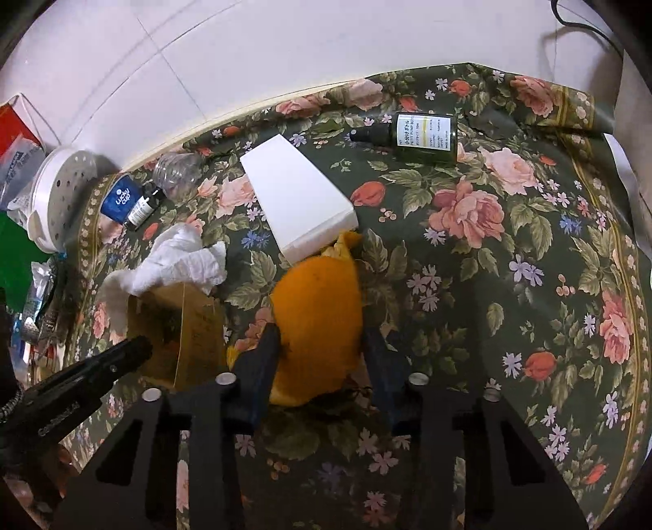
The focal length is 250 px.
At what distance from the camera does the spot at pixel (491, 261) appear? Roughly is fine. I'd say 5 inches.
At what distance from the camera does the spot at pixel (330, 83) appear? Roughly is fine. I'd say 8 inches.
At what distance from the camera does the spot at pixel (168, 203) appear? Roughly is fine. I'd say 11 inches.
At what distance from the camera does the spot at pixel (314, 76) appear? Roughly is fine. I'd say 8 inches.
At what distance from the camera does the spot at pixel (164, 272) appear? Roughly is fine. I'd say 6 inches.
